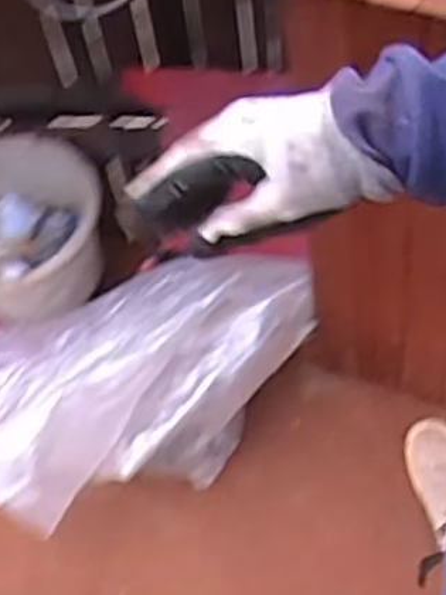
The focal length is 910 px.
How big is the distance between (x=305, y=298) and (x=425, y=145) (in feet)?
2.629

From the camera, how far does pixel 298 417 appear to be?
4.717ft

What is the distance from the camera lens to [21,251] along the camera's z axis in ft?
4.649

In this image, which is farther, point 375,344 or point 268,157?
point 375,344

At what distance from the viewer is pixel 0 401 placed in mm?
1282

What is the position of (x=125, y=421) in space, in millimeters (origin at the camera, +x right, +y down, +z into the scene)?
(-127, 162, 1208)

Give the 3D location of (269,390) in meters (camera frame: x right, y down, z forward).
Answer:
(0.075, 0.148, 1.449)

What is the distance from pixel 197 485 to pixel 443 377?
40.9cm

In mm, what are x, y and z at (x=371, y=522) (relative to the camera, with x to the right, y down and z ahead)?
(225, 340, 1362)

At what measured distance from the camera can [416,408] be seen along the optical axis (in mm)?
1432

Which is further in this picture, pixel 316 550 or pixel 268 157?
pixel 316 550

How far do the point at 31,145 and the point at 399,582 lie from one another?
0.842 meters

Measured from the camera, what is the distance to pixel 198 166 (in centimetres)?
51.7

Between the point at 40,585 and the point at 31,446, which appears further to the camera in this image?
the point at 40,585

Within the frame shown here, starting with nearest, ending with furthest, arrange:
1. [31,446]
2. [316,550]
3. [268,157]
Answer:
[268,157], [31,446], [316,550]

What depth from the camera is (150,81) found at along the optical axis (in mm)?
1365

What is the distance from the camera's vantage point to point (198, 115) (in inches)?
53.00

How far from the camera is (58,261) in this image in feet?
4.368

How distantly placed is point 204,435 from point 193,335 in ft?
0.471

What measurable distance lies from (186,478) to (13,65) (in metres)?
0.673

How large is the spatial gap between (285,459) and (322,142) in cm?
98.5

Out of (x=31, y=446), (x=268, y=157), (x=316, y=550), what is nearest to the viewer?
(x=268, y=157)

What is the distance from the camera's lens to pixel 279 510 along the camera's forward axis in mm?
1383
